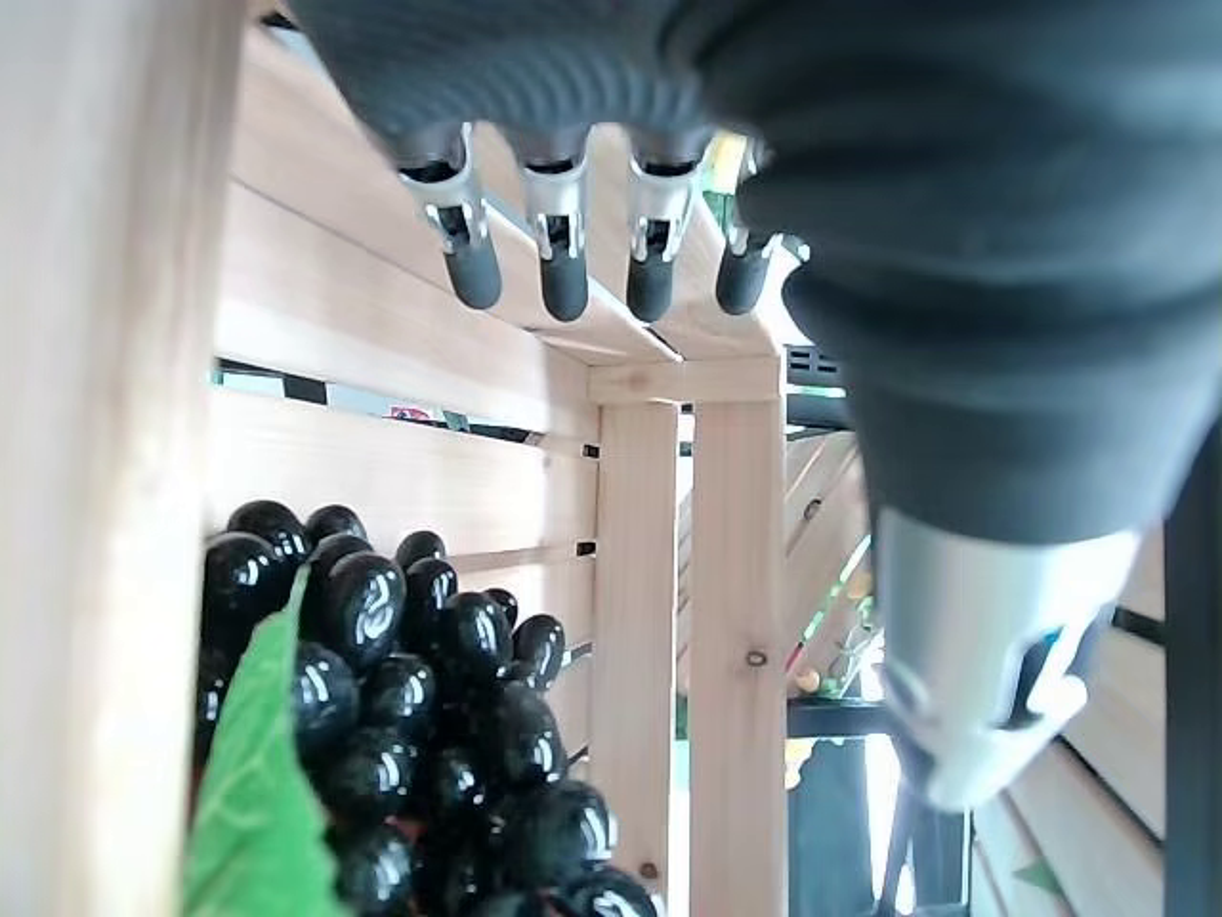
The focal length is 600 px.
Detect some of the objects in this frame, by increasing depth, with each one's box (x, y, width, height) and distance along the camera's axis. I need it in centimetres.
- green leaf: [183, 567, 163, 350]; 5.1 cm
- black grape bunch: [195, 501, 466, 416]; 12.4 cm
- wooden crate: [0, 0, 787, 917]; 18.1 cm

